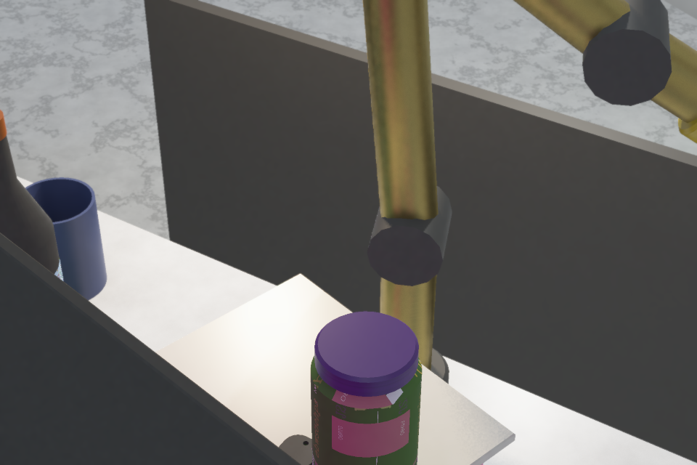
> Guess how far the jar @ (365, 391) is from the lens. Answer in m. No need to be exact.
Depth: 0.7 m.
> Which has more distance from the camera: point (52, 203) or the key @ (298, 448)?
Point (52, 203) is further away.
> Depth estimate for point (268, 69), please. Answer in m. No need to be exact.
That's 1.5 m.
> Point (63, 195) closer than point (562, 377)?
yes
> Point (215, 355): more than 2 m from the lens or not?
no
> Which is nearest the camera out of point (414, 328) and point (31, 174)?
Pretty sure it's point (414, 328).
